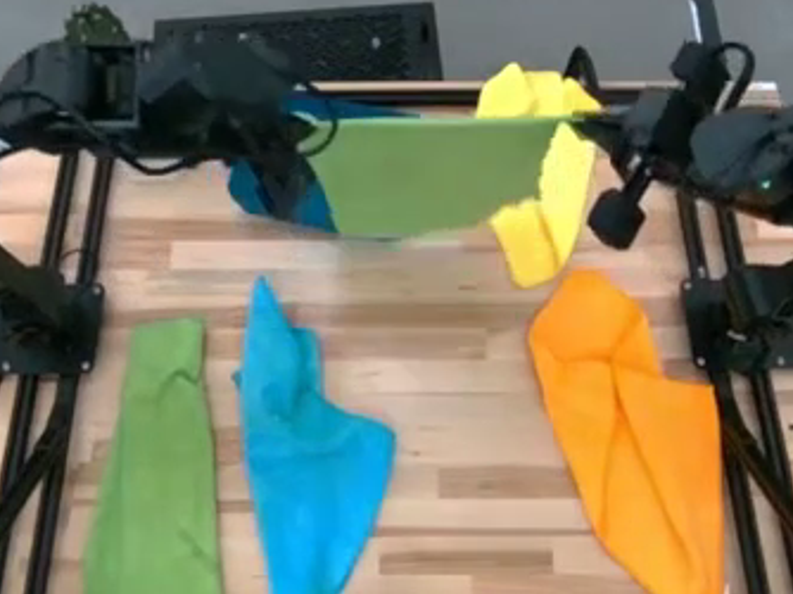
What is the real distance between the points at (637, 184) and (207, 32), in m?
0.38
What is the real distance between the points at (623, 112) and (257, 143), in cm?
32.6
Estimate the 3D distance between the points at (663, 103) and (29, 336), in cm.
76.9
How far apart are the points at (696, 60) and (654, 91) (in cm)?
7.5
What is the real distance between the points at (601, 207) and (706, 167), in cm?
8.7
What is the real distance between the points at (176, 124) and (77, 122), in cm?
7.0
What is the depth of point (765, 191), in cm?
53.1
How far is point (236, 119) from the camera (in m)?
0.63
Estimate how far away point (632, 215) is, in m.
0.64
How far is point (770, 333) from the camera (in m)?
0.91
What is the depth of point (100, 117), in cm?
55.2
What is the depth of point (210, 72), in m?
0.54
